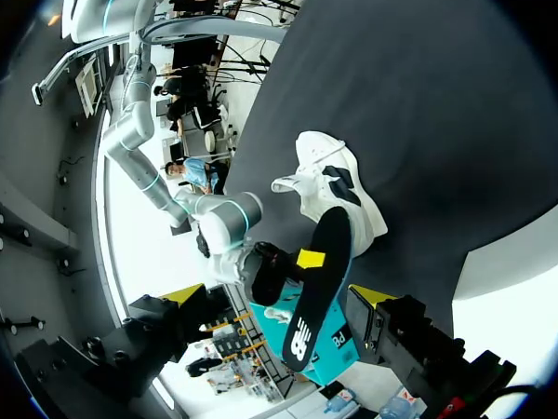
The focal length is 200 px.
Input: How far is the point at 200,97 from where the picture was taken, in feet?
Output: Roughly 11.1 ft
Input: Give an estimate of the distance between the point at 226,94 and the point at 278,229. Give it in feet.
Output: Roughly 9.9 ft
Input: Taking 0.36 ft as the threshold, is the point at 428,311 beyond it from the camera? (Y/N)
Output: Y
Input: depth of the point at 226,94
Give it in feet.
Output: Roughly 9.2 ft
Input: In this picture, how far from the camera is the point at 245,183, in feet?
Output: Roughly 2.9 ft
Input: Which object has the greater depth, the point at 278,229 or the point at 234,84?
Output: The point at 234,84
Input: how far is the point at 200,97 from the point at 152,208 in real life
Give it in feet.
Output: Roughly 8.0 ft
